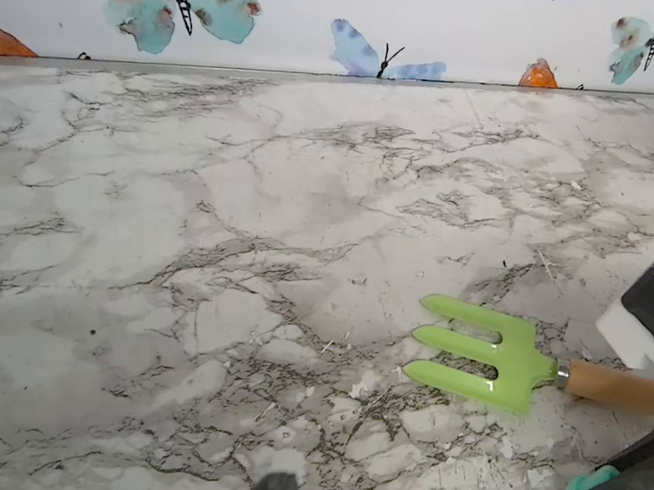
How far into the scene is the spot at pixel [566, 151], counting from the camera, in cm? Around 51.9 cm.
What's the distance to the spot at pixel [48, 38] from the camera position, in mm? Close to 524 mm.
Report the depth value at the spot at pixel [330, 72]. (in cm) 57.0 cm.
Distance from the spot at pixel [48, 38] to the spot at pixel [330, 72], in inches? Close to 9.6 in.
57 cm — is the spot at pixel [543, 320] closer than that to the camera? Yes.
